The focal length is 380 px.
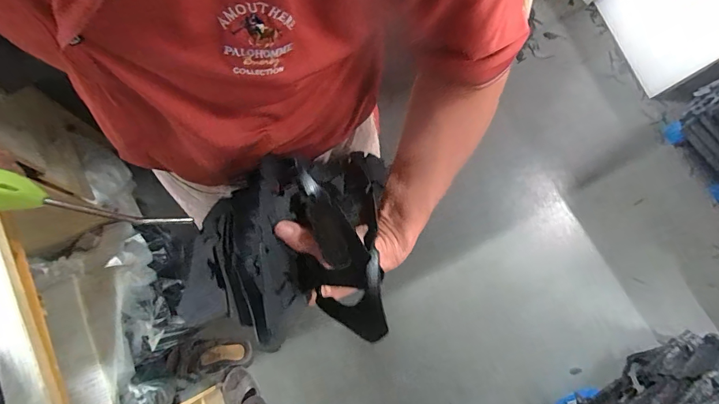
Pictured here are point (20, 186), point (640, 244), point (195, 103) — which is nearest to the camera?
point (195, 103)

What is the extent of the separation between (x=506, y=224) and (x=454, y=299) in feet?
1.118

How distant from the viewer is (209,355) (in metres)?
1.136

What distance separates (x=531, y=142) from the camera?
1.440 meters

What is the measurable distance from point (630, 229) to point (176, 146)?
4.944 feet

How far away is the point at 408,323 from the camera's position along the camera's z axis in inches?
52.26

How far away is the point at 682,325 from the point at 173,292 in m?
1.589

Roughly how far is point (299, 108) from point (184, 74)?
0.395 ft

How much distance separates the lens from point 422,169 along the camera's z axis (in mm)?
373

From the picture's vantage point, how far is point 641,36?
58.34 inches

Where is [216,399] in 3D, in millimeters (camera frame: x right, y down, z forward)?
(-419, 579, 1116)

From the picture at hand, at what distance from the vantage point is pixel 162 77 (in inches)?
9.78

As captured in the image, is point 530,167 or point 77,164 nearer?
point 77,164

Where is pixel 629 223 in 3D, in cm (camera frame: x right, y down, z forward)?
(95.7, 7.5, 134.7)

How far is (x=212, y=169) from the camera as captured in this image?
371 mm

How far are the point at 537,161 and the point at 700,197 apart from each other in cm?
56.4

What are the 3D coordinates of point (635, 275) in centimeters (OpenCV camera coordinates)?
(93.3, 24.9, 128.8)

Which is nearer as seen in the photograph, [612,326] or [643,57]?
[612,326]

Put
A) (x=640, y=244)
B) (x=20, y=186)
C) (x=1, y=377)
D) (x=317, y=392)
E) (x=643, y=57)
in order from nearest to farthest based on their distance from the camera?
(x=20, y=186) → (x=1, y=377) → (x=317, y=392) → (x=640, y=244) → (x=643, y=57)

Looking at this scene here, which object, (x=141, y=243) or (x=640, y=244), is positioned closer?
(x=141, y=243)

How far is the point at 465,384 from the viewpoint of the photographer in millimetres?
1228

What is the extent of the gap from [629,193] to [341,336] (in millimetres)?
1140

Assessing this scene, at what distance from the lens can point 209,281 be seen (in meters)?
0.314
